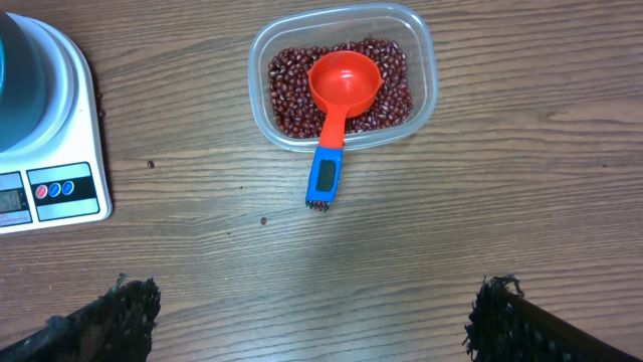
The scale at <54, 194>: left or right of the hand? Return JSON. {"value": "left"}
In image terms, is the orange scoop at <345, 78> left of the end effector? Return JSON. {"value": false}
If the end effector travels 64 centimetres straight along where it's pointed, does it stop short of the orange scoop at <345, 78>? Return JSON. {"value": false}
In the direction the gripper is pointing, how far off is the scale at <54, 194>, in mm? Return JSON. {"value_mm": 228}
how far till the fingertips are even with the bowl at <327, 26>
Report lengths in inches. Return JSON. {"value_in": 9.8}
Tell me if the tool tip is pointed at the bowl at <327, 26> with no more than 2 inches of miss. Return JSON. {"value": false}
